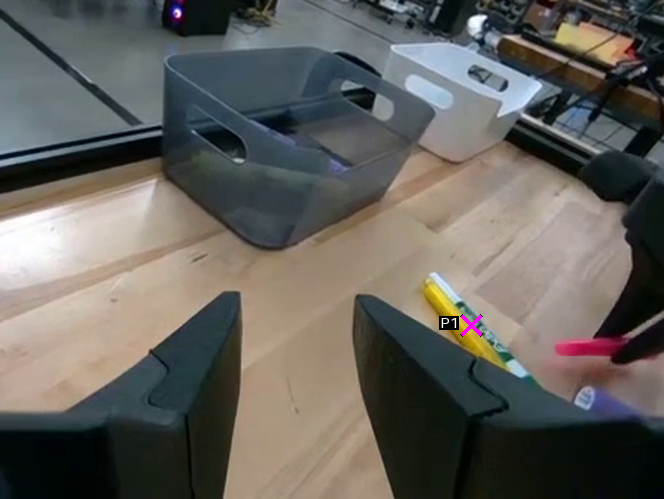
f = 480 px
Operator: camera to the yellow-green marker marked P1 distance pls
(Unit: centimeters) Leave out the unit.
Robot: 30.5
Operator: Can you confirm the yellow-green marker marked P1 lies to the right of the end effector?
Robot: Yep
